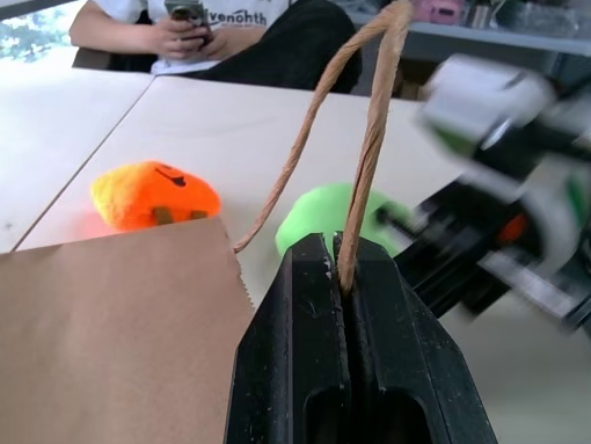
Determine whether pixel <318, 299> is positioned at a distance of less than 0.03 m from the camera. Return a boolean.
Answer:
false
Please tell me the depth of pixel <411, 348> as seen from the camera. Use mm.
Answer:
Somewhere near 63 mm.
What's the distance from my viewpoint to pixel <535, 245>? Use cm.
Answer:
20.4 cm or so.
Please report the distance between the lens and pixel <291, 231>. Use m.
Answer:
About 0.293 m.
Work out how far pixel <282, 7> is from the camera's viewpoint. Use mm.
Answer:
Depth: 1045 mm.
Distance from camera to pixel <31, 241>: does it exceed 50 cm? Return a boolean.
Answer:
false
